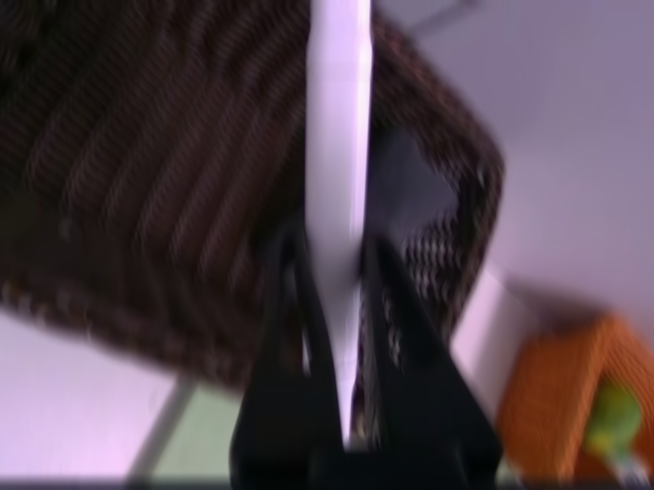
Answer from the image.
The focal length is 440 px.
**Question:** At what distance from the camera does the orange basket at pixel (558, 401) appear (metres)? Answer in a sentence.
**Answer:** The orange basket at pixel (558, 401) lies at roughly 0.410 m from the camera.

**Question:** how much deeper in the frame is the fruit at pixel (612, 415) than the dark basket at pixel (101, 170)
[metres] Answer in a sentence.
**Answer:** The camera's distance to the fruit at pixel (612, 415) is greater than its distance to the dark basket at pixel (101, 170) by 0.237 m.

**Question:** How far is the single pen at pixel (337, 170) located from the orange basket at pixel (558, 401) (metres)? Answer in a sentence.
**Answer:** A straight line from the single pen at pixel (337, 170) to the orange basket at pixel (558, 401) would be 0.391 m long.

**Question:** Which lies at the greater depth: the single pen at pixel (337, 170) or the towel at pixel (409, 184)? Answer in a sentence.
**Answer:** Measured from the camera, the farther of the single pen at pixel (337, 170) and the towel at pixel (409, 184) is the towel.

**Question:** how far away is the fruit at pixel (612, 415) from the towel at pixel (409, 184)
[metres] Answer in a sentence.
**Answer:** The segment joining the towel at pixel (409, 184) and the fruit at pixel (612, 415) has a length of 0.393 m.

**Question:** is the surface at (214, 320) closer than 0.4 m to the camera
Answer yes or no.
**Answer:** Yes

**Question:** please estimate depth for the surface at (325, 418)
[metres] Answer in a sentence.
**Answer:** The camera sees the surface at (325, 418) at a depth of 0.076 m.

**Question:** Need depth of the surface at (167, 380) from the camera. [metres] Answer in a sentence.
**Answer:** Along the camera's viewing axis, the surface at (167, 380) is 0.269 m out.

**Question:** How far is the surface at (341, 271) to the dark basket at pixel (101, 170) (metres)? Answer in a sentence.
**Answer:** The straight-line distance between the surface at (341, 271) and the dark basket at pixel (101, 170) is 0.180 m.

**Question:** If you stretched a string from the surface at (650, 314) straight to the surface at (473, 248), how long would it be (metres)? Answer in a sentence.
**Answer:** The surface at (650, 314) and the surface at (473, 248) are 0.251 m apart.

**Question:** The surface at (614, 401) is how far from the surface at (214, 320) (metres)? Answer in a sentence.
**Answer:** The Euclidean distance from the surface at (214, 320) to the surface at (614, 401) measures 0.465 m.

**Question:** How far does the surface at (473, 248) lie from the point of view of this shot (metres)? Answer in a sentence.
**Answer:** From the lens, the surface at (473, 248) is about 0.276 m away.

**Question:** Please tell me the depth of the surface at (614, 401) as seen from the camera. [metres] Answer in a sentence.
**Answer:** In camera coordinates, the surface at (614, 401) has a depth of 0.483 m.

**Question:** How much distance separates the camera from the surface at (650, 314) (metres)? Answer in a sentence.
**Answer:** From the look of it, the surface at (650, 314) is 0.412 m from the camera.

